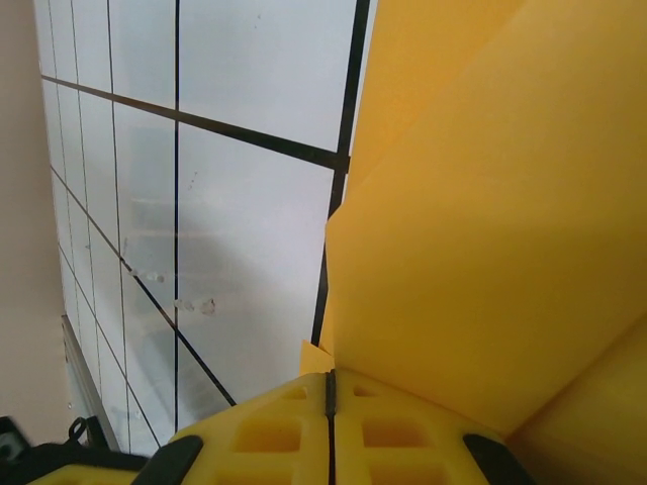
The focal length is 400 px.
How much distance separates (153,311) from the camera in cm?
22.1

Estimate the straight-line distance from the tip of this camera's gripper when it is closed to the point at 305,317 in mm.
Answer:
23

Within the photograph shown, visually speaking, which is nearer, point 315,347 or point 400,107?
point 400,107

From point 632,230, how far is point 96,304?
0.393 meters

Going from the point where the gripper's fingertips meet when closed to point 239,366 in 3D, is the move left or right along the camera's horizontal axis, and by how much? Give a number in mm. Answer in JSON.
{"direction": "left", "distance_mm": 33}

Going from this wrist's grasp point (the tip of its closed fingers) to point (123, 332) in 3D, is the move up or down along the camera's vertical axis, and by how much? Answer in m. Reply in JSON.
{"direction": "down", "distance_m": 0.027}

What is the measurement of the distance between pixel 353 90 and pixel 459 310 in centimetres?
5.0

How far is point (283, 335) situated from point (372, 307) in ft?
0.153

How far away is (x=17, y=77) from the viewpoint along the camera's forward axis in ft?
1.501

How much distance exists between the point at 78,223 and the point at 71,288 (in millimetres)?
136

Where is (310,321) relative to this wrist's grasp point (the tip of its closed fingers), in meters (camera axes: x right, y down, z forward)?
(-0.005, -0.014, 0.015)

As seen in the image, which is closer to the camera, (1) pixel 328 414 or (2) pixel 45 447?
(1) pixel 328 414

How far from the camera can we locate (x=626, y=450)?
2.16 inches

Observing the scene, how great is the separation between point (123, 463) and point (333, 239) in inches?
3.98

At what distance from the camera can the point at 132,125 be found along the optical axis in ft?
0.681

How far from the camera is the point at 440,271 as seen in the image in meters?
0.068

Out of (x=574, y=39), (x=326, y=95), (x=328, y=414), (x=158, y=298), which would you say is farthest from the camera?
(x=158, y=298)

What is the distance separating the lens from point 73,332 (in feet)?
1.748

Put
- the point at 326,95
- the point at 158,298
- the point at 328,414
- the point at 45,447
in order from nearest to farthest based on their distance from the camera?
the point at 328,414 → the point at 326,95 → the point at 45,447 → the point at 158,298

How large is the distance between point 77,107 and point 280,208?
289 mm

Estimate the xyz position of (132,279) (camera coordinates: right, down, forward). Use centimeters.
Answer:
(-11.7, 2.0, 24.5)

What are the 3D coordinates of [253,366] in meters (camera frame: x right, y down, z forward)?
(-0.024, 0.041, 0.136)

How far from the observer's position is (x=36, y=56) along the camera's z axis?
455 millimetres

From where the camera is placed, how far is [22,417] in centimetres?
60.6

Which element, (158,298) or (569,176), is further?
(158,298)

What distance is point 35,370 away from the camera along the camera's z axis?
0.588m

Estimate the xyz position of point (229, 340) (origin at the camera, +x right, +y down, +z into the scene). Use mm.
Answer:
(-35, 35, 148)
